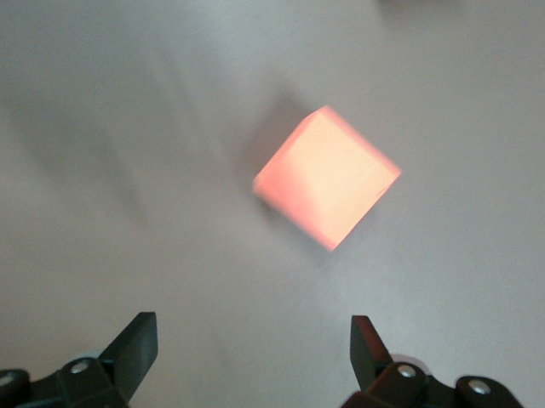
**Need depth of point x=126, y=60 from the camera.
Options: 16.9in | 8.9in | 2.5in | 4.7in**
8.9in

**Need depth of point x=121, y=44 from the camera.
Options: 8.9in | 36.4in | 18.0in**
8.9in

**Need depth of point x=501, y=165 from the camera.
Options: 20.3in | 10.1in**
10.1in

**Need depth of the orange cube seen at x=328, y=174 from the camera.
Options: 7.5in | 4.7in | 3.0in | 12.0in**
7.5in

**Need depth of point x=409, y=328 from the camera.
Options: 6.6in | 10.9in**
10.9in

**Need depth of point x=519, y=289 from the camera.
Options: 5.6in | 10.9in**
10.9in

